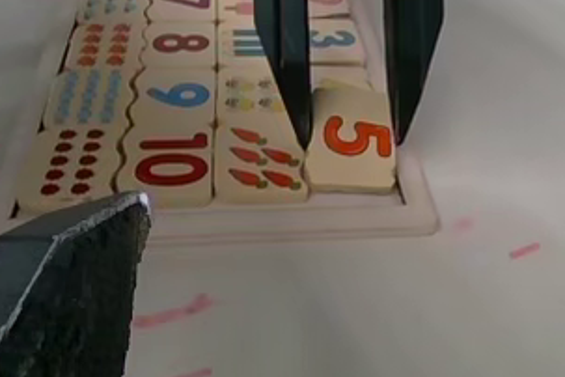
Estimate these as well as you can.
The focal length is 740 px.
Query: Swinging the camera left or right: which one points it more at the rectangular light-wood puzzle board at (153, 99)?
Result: Left
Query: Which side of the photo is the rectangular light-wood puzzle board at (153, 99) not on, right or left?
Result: Right
